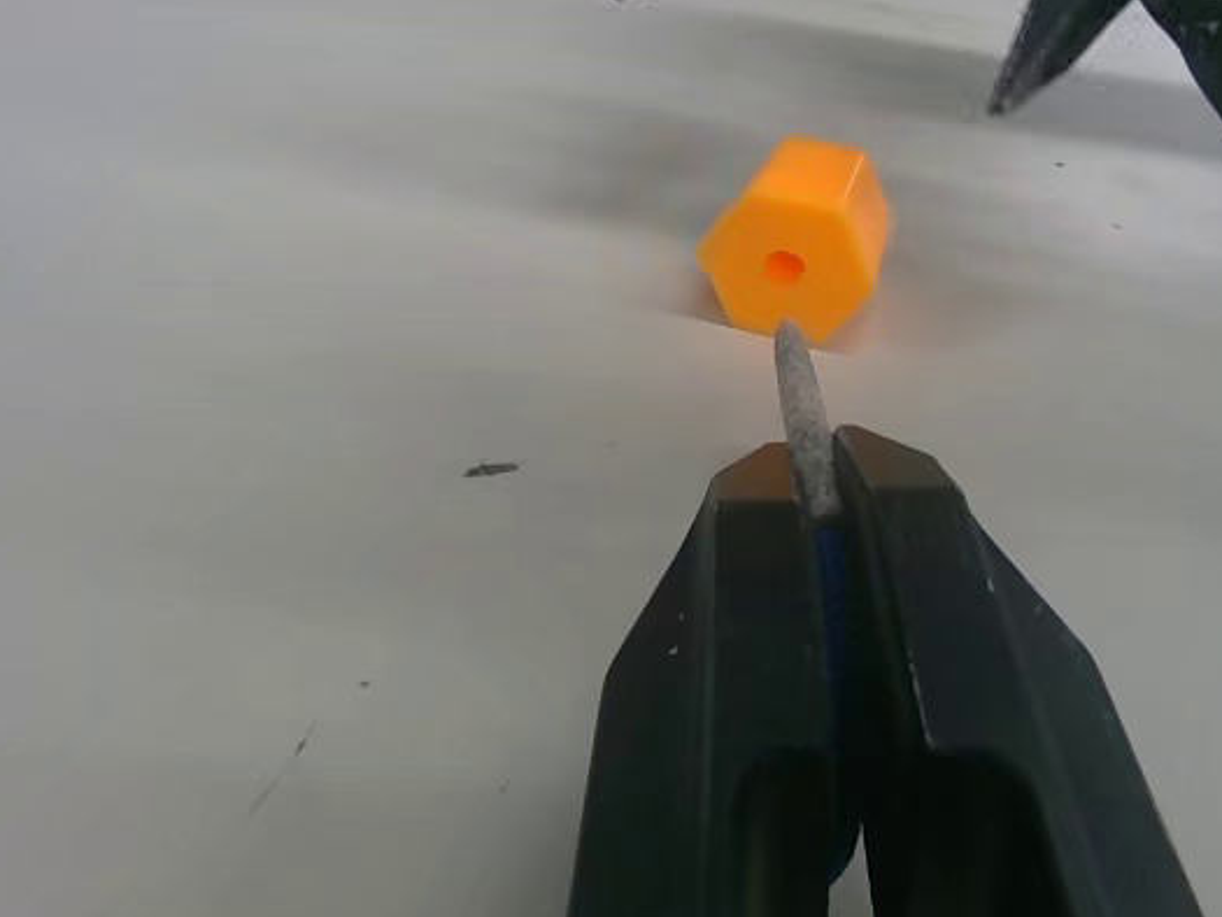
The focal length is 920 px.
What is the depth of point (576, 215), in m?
0.20
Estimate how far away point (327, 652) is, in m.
0.11
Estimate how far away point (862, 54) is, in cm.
30.7
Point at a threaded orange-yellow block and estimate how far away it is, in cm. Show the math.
Location: (792, 254)
Opposite edges: (738, 325), (870, 165)
Apparent size = √((870 - 738)² + (325 - 165)²) = 207 px
Real size ≈ 3.9 cm
Depth = focal length · real size / apparent size = 920 · 3.9 / 207 = 17.3 cm
